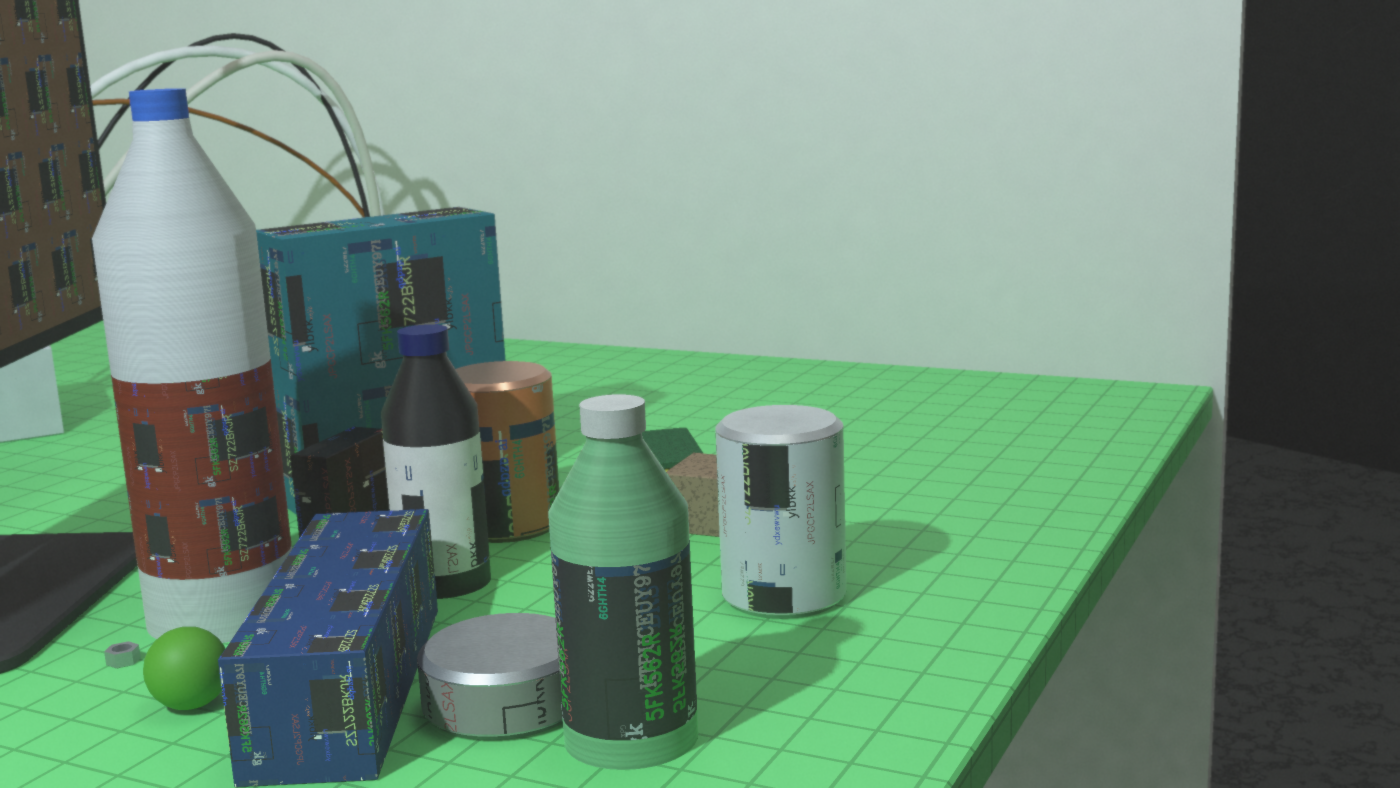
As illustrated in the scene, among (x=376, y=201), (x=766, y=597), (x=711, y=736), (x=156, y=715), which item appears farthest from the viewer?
(x=376, y=201)

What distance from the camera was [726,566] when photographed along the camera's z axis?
35.13 inches

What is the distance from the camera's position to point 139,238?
82.3 centimetres

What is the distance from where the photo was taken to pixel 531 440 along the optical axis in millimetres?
1016

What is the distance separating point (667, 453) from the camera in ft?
3.600

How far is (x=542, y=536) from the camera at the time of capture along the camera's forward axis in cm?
103.7

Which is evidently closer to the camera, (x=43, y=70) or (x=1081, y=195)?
(x=43, y=70)

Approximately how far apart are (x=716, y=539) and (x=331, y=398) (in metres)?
0.287

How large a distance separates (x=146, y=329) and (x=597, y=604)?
31.9cm

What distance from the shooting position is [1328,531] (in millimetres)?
3565

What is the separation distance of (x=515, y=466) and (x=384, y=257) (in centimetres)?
18.2

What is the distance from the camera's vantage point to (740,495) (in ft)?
2.850

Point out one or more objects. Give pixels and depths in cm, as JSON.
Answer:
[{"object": "ball", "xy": [184, 668], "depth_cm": 77.5}, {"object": "can", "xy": [781, 510], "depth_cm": 86.1}]

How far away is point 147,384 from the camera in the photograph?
843mm

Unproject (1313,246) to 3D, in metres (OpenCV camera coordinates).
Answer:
(1.616, -0.388, 4.033)

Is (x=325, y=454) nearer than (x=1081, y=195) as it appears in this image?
Yes

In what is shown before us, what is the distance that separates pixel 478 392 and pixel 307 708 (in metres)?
0.332

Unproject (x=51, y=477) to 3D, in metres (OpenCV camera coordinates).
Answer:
(-0.518, 0.067, 1.224)
